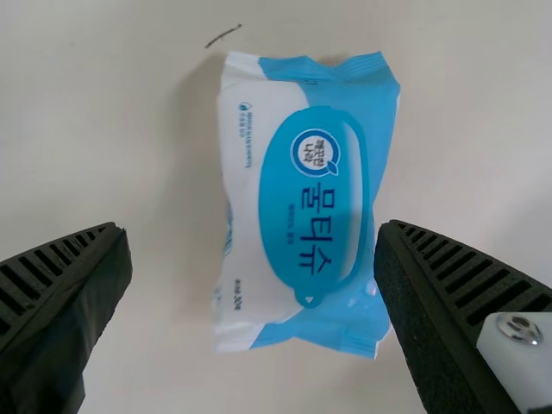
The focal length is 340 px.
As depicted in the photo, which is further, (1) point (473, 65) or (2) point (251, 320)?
(1) point (473, 65)

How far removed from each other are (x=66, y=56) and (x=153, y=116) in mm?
54

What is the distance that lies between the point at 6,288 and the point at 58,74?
0.141 m

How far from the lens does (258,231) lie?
0.475 ft

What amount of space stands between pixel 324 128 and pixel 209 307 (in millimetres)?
120

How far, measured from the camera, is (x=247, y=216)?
0.144 metres

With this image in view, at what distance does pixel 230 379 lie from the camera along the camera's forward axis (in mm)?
197

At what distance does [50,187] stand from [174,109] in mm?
80

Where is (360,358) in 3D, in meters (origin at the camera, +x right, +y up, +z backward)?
(0.051, -0.095, -0.203)

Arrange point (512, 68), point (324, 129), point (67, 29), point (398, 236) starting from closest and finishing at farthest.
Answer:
point (398, 236)
point (324, 129)
point (67, 29)
point (512, 68)

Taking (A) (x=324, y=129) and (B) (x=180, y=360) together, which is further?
(B) (x=180, y=360)

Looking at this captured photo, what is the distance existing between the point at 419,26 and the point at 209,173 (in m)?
0.145

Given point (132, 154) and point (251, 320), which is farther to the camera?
point (132, 154)

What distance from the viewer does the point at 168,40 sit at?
0.179 m

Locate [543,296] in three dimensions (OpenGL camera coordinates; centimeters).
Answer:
(5.9, -2.1, -7.3)

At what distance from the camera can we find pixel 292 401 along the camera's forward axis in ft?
0.660

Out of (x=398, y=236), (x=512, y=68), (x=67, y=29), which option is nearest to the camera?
(x=398, y=236)

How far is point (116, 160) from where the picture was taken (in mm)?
182

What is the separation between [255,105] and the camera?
145mm

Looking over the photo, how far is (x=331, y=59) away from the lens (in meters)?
0.186

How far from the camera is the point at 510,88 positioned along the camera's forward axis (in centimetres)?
19.6

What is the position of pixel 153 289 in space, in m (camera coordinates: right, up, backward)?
(-0.069, -0.050, -0.190)

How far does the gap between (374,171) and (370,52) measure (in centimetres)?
8.3
